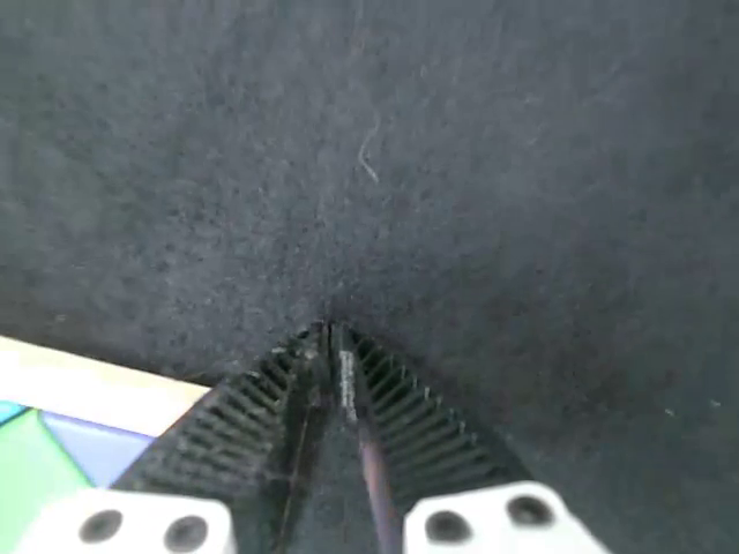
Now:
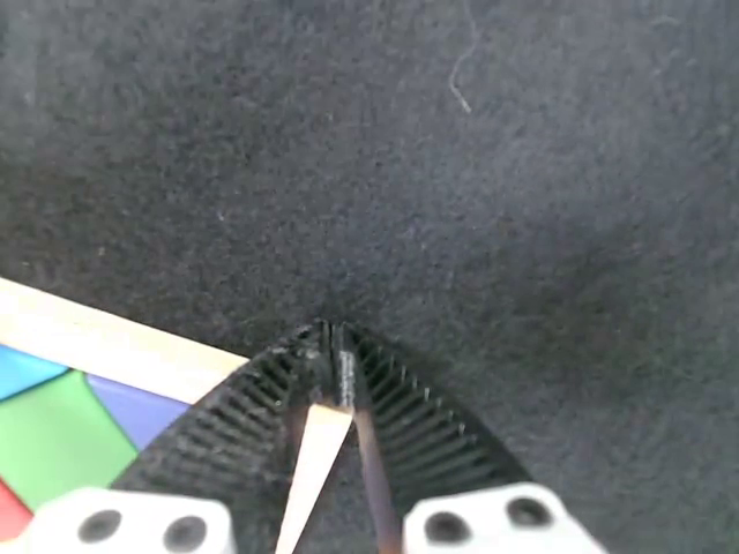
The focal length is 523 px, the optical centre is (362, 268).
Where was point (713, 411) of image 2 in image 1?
[642, 445]
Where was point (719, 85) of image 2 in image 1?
[588, 149]
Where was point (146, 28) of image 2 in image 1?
[102, 124]
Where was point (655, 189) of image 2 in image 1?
[548, 239]
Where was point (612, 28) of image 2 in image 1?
[489, 108]
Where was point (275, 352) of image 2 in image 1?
on the gripper
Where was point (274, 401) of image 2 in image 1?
on the gripper
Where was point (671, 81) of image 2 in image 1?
[546, 147]
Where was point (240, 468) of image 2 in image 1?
on the gripper
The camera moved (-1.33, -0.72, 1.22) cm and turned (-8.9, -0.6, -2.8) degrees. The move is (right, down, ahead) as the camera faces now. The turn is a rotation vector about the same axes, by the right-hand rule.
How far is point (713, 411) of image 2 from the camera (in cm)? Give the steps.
Same point in image 1: (642, 445)
Lens distortion: small
With the camera's turn undone = (642, 445) rotated by (8.9, 0.6, 2.8) degrees = (631, 372)
Shift in x = 631 - 713 = -82 px
Pixels from centre = 631 - 362 = 269 px
Depth = (focal length * move right - pixels from centre * move ahead) / shift = (523 * (-1.33) - 269 * 1.22) / (-82) = (-695.59 - 328.18) / (-82) = -1023.77 / (-82) = 12.5 cm
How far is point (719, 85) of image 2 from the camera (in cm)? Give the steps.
Same point in image 1: (588, 149)
Lens distortion: small
With the camera's turn undone = (588, 149) rotated by (8.9, 0.6, 2.8) degrees = (613, 71)
Shift in x = 613 - 719 = -106 px
Pixels from centre = 613 - 362 = 251 px
Depth = (focal length * move right - pixels from centre * move ahead) / shift = (523 * (-1.33) - 251 * 1.22) / (-106) = (-695.59 - 306.22) / (-106) = -1001.81 / (-106) = 9.5 cm
